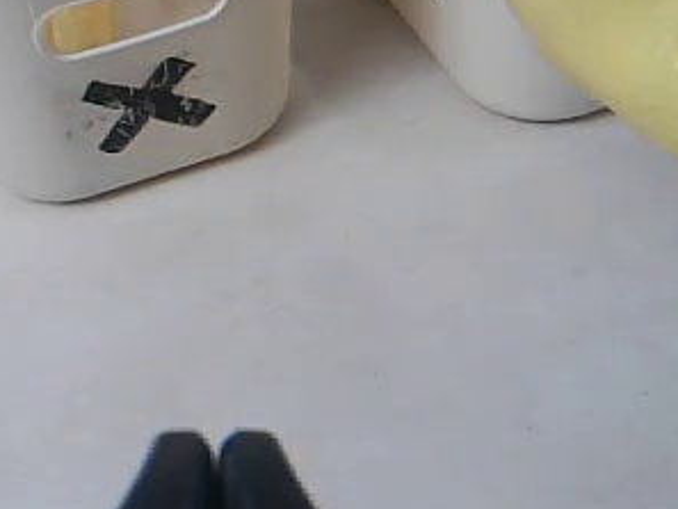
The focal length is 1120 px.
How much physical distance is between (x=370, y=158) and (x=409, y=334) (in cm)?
10.1

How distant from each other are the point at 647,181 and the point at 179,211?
0.688 feet

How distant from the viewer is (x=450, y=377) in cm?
45.5

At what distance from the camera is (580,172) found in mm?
525

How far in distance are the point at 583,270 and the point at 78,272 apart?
8.53 inches

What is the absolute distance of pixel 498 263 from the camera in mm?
492

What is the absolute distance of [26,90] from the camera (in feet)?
1.466

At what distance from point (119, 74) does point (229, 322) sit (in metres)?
0.114

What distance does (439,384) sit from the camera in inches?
17.87

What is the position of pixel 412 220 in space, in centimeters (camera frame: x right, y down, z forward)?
(3.2, -1.5, 50.8)

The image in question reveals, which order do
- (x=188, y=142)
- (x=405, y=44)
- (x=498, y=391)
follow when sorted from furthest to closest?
1. (x=405, y=44)
2. (x=188, y=142)
3. (x=498, y=391)

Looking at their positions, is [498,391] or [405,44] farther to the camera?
[405,44]

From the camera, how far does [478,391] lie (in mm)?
452

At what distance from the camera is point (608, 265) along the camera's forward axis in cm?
49.1

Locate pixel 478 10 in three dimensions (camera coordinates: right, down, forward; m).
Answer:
(0.062, -0.111, 0.517)

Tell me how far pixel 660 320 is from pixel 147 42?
23.5cm

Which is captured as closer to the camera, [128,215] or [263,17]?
[263,17]

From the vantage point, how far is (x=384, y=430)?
1.445 feet

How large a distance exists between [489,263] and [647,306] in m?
0.064

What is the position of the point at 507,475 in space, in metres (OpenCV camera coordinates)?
(0.061, 0.081, 0.429)

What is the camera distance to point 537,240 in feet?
1.640

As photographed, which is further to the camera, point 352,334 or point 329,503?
point 352,334

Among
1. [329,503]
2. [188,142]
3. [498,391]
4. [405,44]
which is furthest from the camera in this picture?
[405,44]
